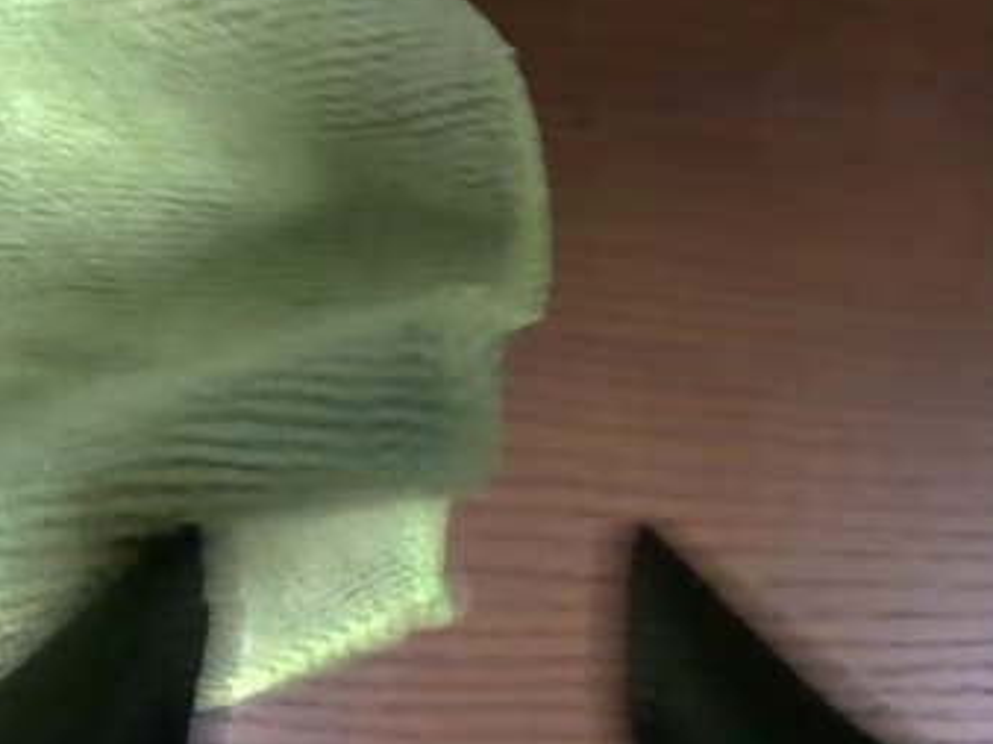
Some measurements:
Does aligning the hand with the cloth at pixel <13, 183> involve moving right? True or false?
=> false
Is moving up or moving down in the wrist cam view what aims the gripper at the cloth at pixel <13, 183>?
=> up
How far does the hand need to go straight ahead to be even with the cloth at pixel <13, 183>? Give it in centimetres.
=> 5 cm
